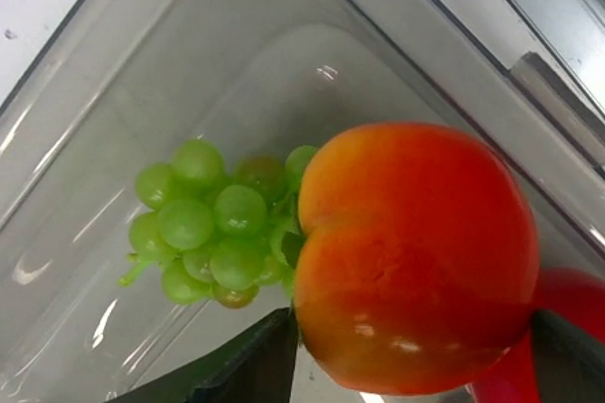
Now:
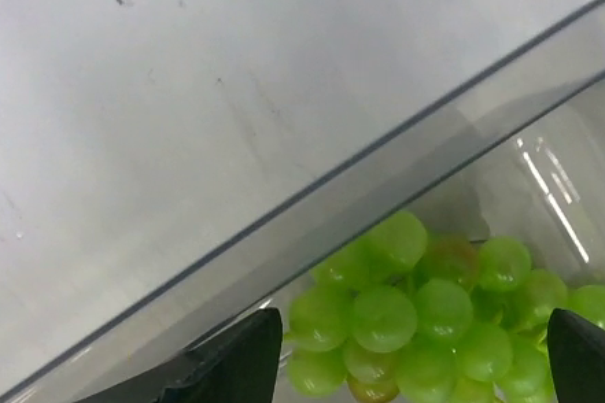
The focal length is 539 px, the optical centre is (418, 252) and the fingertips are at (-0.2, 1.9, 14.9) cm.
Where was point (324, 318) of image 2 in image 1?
[150, 231]
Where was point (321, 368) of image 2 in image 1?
[177, 276]
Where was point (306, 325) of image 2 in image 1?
[143, 240]
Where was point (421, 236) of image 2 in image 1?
[208, 154]
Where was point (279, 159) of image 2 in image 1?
[148, 131]
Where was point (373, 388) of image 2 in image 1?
[235, 291]
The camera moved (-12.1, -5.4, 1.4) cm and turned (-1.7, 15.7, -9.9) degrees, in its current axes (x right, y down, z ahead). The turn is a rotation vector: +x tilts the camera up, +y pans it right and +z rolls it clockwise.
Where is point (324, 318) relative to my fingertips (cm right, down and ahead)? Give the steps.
Same point in image 1: (150, 231)
Lens distortion: small
Corrected for the turn = (150, 231) rotated by (1.7, -15.7, 9.9) degrees = (-59, 139)
Shift in x = -59 − 324 = -383 px
Pixels from centre = -59 − 418 = -477 px
Depth = (focal length × move right − pixels from centre × move ahead) ÷ shift = (539 × (-12.1) − (-477) × 1.4) ÷ (-383) = (-6521.9 − (-667.8)) ÷ (-383) = -5854.1 ÷ (-383) = 15.3 cm
Right of the camera = (x − centre x) × depth ÷ focal length = (324 − 418) × 15.3 ÷ 539 = -2.7 cm
Down from the camera = (y − centre y) × depth ÷ focal length = (318 − 252) × 15.3 ÷ 539 = 1.9 cm
From the fingertips = (right, down, depth) − fingertips = (-2.7, 1.9, 15.3) − (-0.2, 1.9, 14.9) = (-2.5, 0.0, 0.4) cm
Is that point where the fingertips would close? maybe
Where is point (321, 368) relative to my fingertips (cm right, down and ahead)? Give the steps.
Same point in image 1: (177, 276)
Lens distortion: small
Corrected for the turn = (177, 276) rotated by (1.7, -15.7, 9.9) degrees = (-29, 199)
Shift in x = -29 − 321 = -350 px
Pixels from centre = -29 − 418 = -447 px
Depth = (focal length × move right − pixels from centre × move ahead) ÷ shift = (539 × (-12.1) − (-447) × 1.4) ÷ (-350) = (-6521.9 − (-625.8)) ÷ (-350) = -5896.1 ÷ (-350) = 16.8 cm
Right of the camera = (x − centre x) × depth ÷ focal length = (321 − 418) × 16.8 ÷ 539 = -3.0 cm
Down from the camera = (y − centre y) × depth ÷ focal length = (368 − 252) × 16.8 ÷ 539 = 3.6 cm
From the fingertips = (right, down, depth) − fingertips = (-3.0, 3.6, 16.8) − (-0.2, 1.9, 14.9) = (-2.8, 1.7, 1.9) cm
Is that point where the fingertips would close? no
